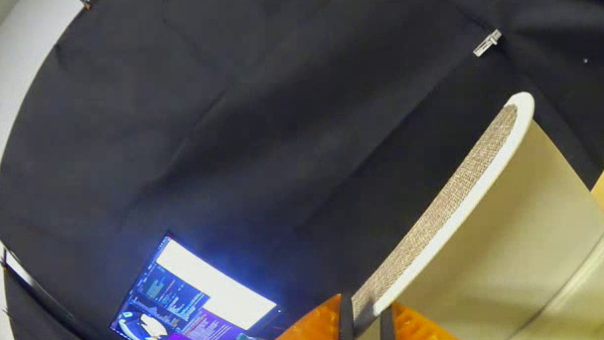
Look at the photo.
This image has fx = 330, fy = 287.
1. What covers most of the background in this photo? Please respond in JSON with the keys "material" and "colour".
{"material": "fabric", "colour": "black"}
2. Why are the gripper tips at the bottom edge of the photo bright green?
They are orange, not green.
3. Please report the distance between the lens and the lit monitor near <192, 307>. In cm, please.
The lit monitor near <192, 307> sits about 73.5cm away.
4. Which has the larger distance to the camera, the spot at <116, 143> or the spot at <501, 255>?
Farther: the spot at <116, 143>
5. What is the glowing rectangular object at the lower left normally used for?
Displaying information from a computer.
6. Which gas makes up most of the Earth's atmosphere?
Nitrogen.
